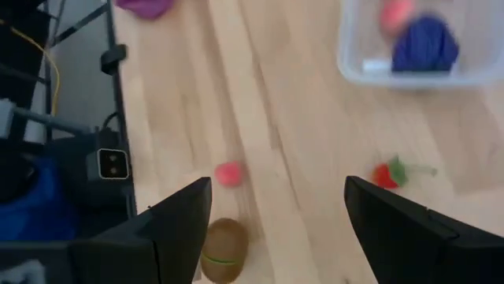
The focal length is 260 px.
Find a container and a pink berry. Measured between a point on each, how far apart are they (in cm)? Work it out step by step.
Container: at (473, 16), depth ≈ 23.3 cm
Pink berry: at (228, 170), depth ≈ 28.8 cm
Gap across the image ≈ 27.4 cm
Depth gap = 28.8 − 23.3 = 5.5 cm
Total distance = √(gap across the image² + depth gap²) = √(27.4² + 5.5²) = 27.9 cm
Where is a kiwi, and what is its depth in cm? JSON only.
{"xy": [224, 249], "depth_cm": 25.8}
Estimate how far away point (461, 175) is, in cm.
22.2
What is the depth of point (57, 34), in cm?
210.3
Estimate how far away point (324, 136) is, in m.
0.27
